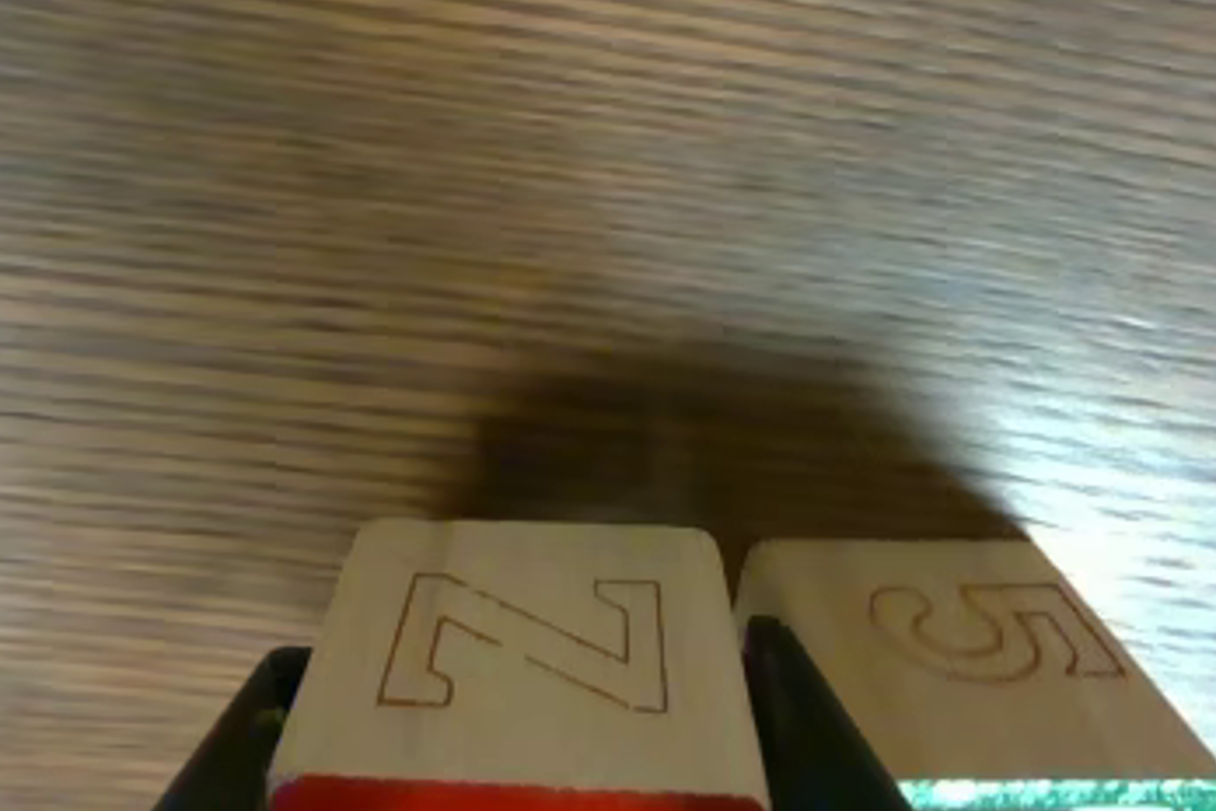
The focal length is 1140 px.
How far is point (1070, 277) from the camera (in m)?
0.100
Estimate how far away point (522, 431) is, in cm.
10.3
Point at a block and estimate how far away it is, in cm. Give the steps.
Location: (518, 763)
Edge pixels: (284, 727), (753, 727)
Apparent size = 753 - 284 = 469 px
True size ~ 3.2 cm
Distance from the camera = focal length * true size / apparent size = 1140 * 3.2 / 469 = 7.8 cm
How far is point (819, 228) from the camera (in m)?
0.097
